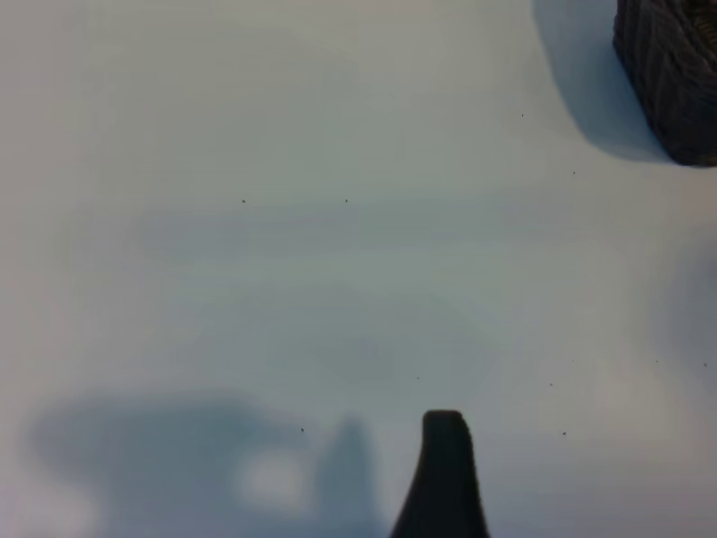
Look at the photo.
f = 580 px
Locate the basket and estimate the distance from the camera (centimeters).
(669, 80), 33 cm
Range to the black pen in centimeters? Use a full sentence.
I don't see a black pen.
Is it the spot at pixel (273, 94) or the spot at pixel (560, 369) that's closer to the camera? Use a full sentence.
Comparing how far the spot at pixel (273, 94) and the spot at pixel (560, 369) are from the camera, the nearer is the spot at pixel (560, 369).
